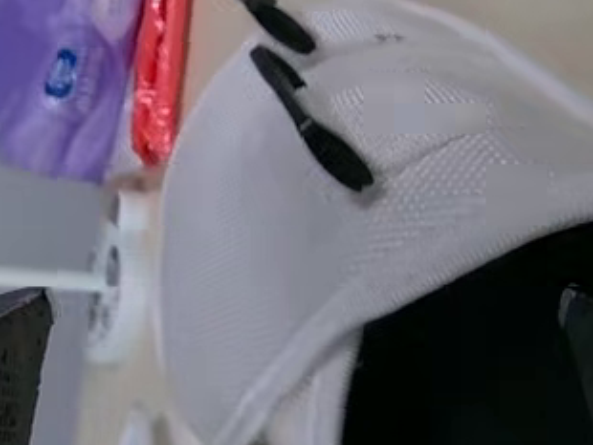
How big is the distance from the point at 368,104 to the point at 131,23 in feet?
1.02

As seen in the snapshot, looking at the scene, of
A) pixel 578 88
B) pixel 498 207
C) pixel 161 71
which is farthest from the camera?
pixel 161 71

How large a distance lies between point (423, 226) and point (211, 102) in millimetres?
80

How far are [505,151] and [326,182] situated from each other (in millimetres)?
29

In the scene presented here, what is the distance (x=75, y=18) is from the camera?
40.0 cm

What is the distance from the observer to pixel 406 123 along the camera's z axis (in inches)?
4.83

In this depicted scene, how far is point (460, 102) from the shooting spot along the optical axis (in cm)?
12.3

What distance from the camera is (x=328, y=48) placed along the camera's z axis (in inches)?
6.12

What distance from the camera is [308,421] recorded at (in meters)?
0.12

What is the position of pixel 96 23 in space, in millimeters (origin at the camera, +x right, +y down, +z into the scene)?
(-107, -107, 401)

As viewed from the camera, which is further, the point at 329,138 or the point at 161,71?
the point at 161,71

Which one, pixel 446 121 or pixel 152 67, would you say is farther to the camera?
pixel 152 67

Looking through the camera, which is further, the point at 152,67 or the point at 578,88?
the point at 152,67

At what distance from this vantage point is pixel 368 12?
0.16 meters

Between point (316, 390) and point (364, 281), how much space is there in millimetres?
19

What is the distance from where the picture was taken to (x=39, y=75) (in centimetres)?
41.2

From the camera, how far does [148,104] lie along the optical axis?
0.40 metres

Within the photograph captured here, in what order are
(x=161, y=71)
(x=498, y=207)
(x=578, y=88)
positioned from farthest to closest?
(x=161, y=71) > (x=578, y=88) > (x=498, y=207)

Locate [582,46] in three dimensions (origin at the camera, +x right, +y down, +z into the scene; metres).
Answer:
(0.056, -0.034, 0.152)

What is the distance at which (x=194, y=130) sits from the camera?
180 mm

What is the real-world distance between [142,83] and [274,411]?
308mm

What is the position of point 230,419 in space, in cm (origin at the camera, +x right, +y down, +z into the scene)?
(-1.2, 3.6, 13.6)
